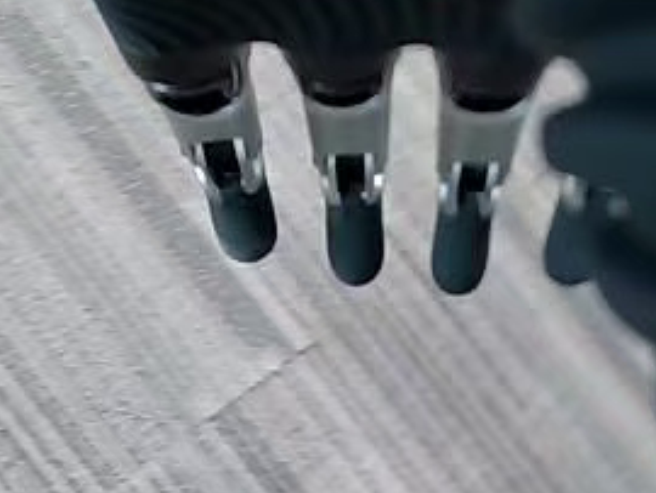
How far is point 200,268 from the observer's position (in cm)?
54.9

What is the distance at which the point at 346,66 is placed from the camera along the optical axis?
0.114 m

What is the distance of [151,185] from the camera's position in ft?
1.848

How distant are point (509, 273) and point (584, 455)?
159 mm

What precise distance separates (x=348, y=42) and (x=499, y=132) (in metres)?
0.059

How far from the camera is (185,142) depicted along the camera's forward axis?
0.560ft

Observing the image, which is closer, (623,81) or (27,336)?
(623,81)

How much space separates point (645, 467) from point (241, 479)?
0.315 metres

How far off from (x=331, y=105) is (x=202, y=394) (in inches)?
15.14

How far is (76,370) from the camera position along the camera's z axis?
0.507m

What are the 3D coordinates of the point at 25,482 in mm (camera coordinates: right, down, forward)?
(-179, 143, 477)

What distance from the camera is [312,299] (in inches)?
21.95

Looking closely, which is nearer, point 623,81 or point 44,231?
point 623,81

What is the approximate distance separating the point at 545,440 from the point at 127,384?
0.977ft

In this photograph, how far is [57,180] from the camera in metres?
0.550

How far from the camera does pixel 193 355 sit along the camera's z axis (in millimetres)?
525

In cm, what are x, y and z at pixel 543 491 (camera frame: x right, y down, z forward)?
(15.8, 18.1, 53.0)

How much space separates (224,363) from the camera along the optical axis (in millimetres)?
527

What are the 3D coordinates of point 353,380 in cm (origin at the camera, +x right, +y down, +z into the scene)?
(1.7, 9.5, 53.9)

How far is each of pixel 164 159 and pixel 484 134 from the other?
45.1 cm
